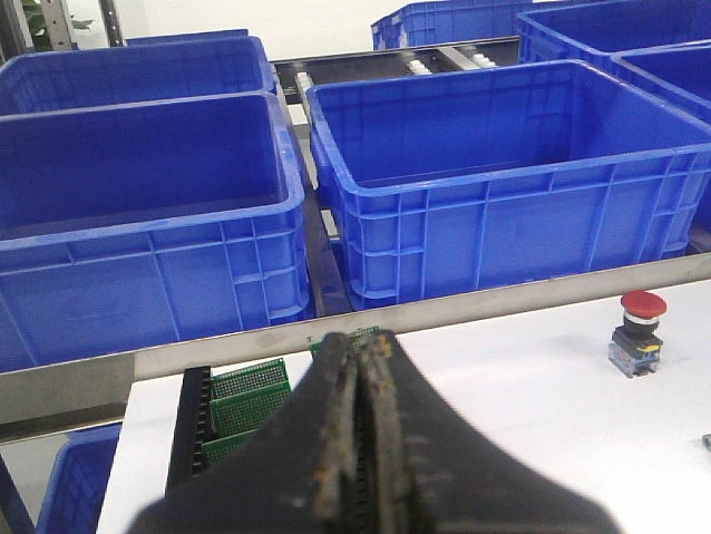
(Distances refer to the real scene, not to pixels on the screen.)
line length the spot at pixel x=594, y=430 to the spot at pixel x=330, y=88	53.3 cm.
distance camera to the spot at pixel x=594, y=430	47.9 cm.
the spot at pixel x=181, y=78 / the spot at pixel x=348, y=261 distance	58.9 cm.
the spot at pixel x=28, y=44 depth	105.7 cm.
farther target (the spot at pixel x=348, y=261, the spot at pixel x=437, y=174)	The spot at pixel x=437, y=174.
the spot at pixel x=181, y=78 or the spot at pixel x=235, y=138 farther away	The spot at pixel x=181, y=78.
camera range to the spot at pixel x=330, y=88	75.4 cm.
